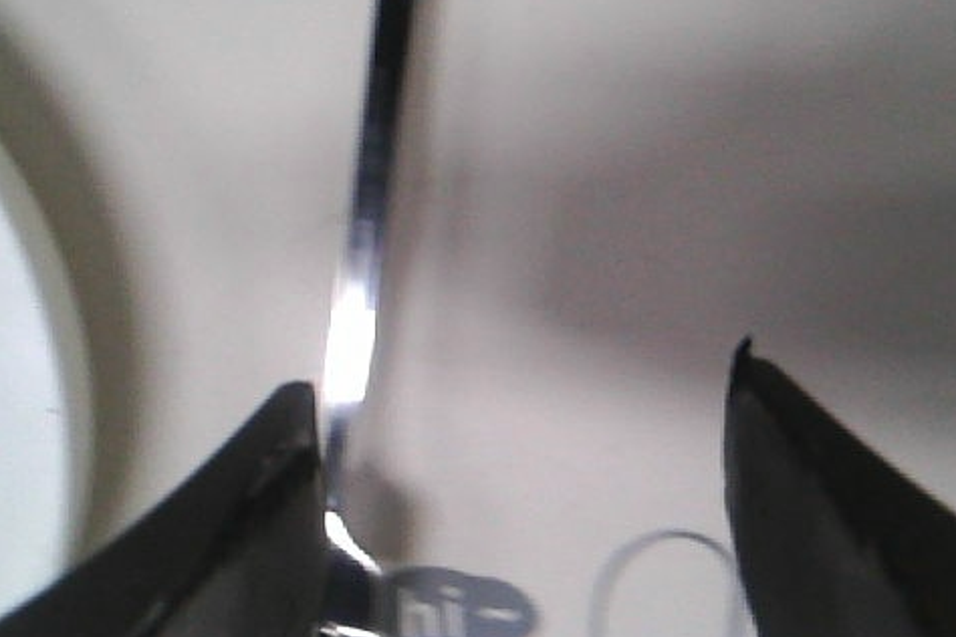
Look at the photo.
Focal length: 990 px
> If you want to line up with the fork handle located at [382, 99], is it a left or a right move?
Left
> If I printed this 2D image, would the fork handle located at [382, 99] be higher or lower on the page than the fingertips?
Higher
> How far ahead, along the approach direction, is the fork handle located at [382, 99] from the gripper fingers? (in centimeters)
6.3 cm
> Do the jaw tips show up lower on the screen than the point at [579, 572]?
No
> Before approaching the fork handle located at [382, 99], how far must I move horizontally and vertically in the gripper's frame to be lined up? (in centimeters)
Left: 2.4 cm, then up: 2.4 cm
